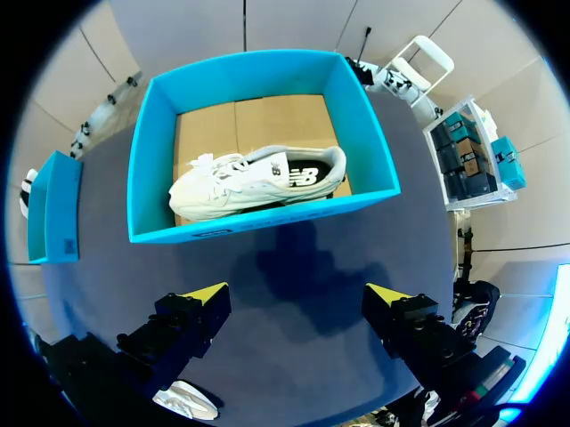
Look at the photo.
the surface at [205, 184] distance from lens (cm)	24.8
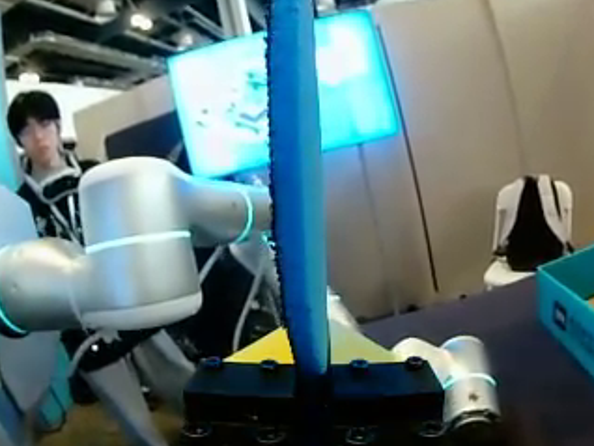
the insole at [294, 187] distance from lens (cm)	7.3
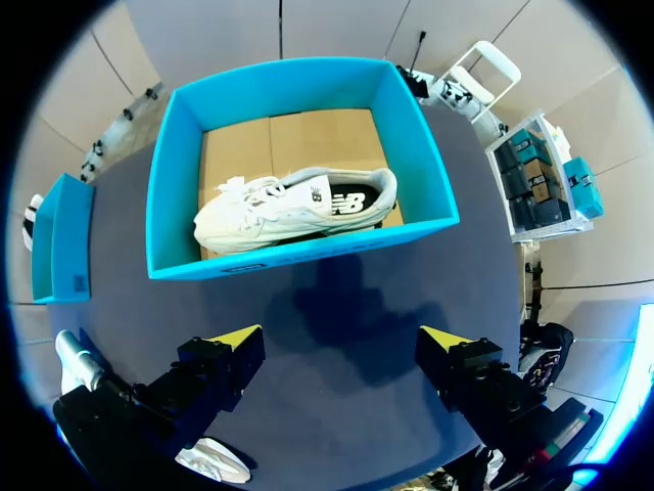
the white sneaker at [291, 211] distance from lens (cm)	23.5
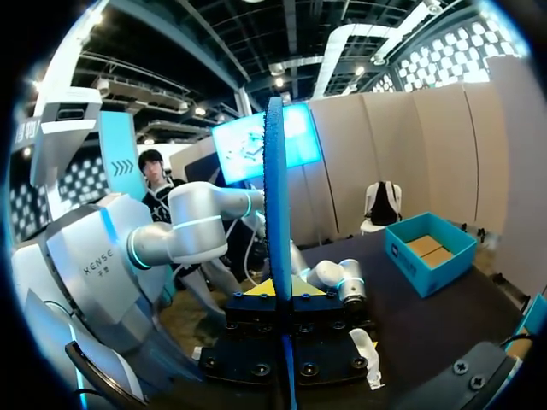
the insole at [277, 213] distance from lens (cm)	7.4
